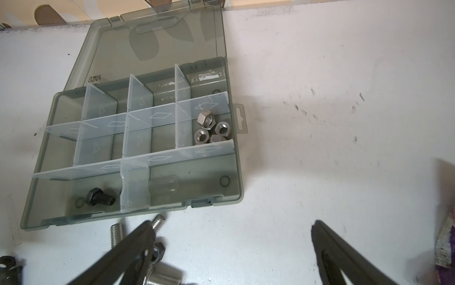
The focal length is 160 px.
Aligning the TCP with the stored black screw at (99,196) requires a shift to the left.
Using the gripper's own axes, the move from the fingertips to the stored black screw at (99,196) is 8.0 inches to the left, 3.7 inches down and 4.7 inches forward.
